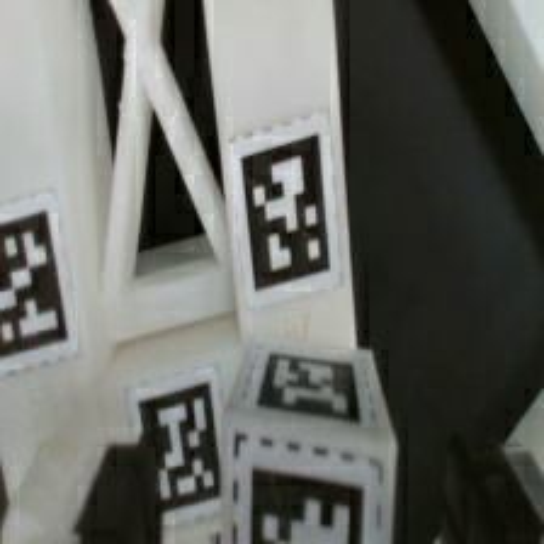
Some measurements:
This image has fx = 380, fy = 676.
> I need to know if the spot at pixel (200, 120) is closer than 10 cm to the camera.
No
